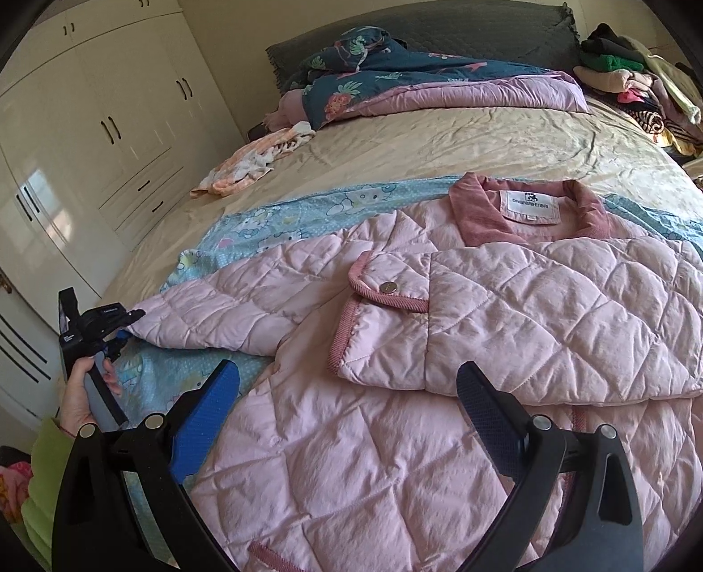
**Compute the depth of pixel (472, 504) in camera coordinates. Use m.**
0.125 m.

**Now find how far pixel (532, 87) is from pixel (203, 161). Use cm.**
240.2 cm.

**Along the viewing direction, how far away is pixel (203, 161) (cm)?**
198.0 cm.

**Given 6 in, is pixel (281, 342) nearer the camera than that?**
No.

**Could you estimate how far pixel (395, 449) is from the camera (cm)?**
17.2 cm.

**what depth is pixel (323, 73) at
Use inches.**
42.8 in.

